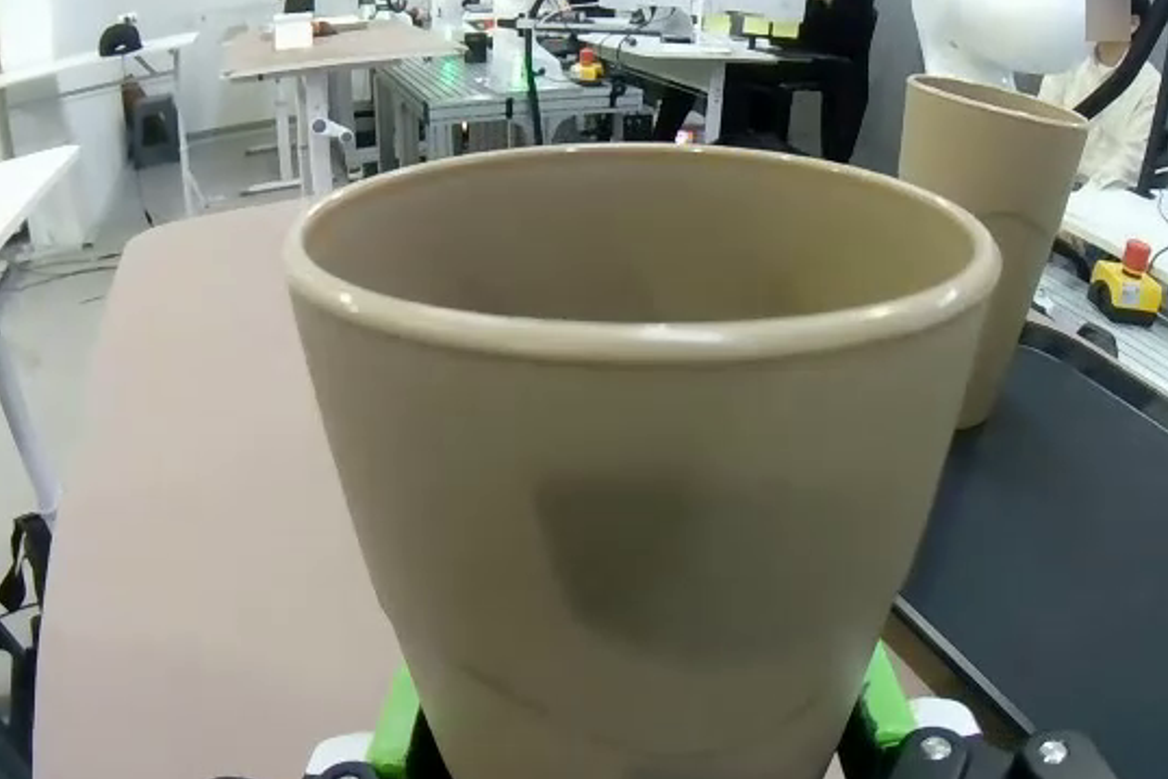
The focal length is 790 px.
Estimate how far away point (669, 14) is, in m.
2.178
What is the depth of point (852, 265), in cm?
9.9
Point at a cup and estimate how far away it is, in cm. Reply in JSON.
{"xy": [641, 387], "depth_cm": 5.2}
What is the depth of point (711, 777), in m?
0.078
